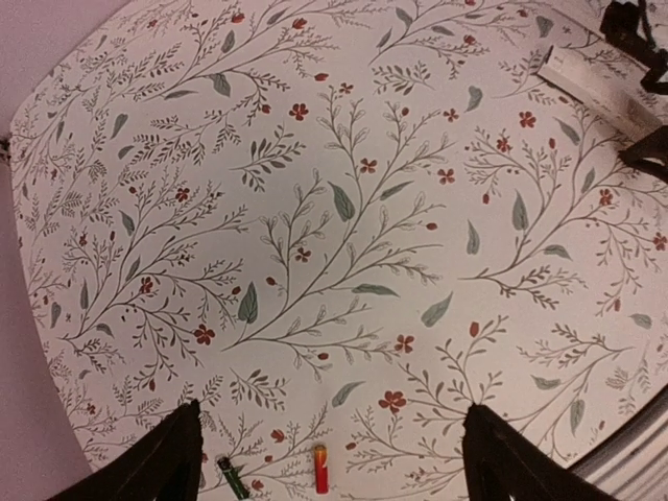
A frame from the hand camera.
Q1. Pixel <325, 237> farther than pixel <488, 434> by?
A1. About 19.9 centimetres

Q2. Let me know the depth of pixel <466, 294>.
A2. About 25.2 centimetres

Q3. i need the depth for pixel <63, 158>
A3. About 34.1 centimetres

